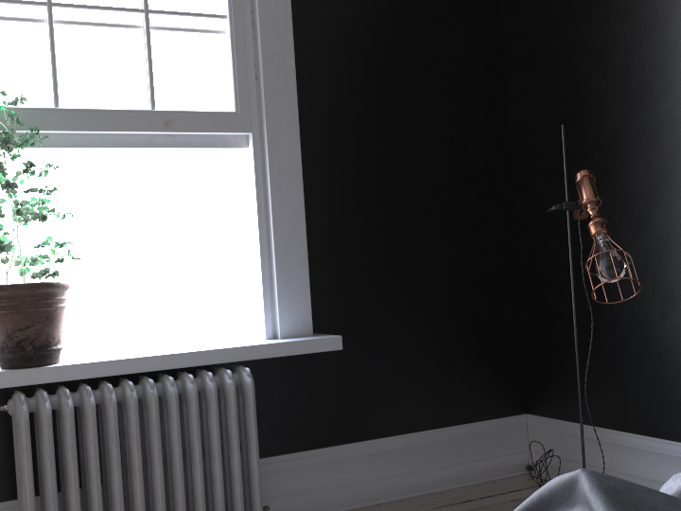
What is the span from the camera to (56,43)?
11.9ft

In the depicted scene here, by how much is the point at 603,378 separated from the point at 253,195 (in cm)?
200

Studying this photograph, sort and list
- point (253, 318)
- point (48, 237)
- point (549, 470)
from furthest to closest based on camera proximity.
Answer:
point (549, 470)
point (253, 318)
point (48, 237)

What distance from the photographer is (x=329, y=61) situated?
14.2ft

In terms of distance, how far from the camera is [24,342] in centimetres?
329

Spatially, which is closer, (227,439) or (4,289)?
(4,289)

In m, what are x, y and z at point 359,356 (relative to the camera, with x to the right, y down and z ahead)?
(0.10, 0.52, 4.35)

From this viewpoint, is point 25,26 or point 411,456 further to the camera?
point 411,456

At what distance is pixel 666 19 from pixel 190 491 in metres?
2.99

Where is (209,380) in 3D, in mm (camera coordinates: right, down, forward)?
(-566, 541, 3581)

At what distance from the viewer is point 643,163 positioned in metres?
4.04

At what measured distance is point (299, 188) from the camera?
407cm

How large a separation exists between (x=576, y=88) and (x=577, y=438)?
5.97 feet

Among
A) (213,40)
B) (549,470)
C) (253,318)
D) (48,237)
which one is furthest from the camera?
(549,470)

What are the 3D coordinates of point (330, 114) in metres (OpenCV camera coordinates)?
(-0.05, -0.72, 4.33)

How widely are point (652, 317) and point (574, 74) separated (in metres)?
1.30

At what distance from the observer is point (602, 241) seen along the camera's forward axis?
3226 mm

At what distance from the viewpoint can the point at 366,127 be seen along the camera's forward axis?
4.42 metres

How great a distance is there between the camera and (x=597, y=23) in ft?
13.9

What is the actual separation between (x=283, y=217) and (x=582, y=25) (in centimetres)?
181

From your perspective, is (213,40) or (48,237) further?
(213,40)

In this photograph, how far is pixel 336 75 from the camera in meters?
4.36

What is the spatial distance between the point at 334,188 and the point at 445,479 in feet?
5.47
